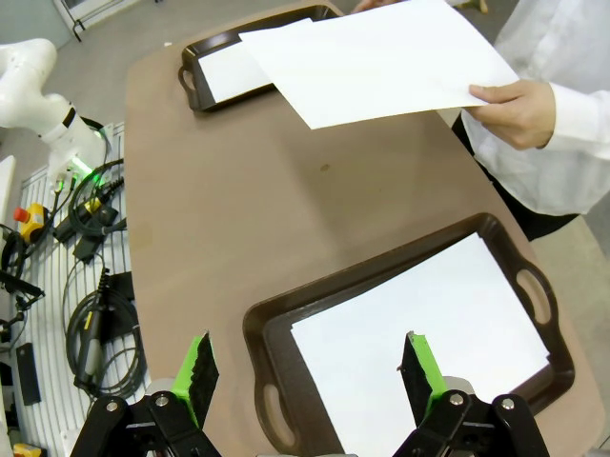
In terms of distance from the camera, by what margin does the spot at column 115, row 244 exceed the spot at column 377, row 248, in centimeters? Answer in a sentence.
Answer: From the viewpoint, the spot at column 115, row 244 is farther than the spot at column 377, row 248 by approximately 23.9 cm.
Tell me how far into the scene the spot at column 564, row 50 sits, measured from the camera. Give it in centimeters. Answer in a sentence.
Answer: The spot at column 564, row 50 has a depth from the camera of 35.1 cm.
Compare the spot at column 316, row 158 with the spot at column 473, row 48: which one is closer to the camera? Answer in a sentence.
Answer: Of the spot at column 316, row 158 and the spot at column 473, row 48, the lower depth value goes to the spot at column 473, row 48.
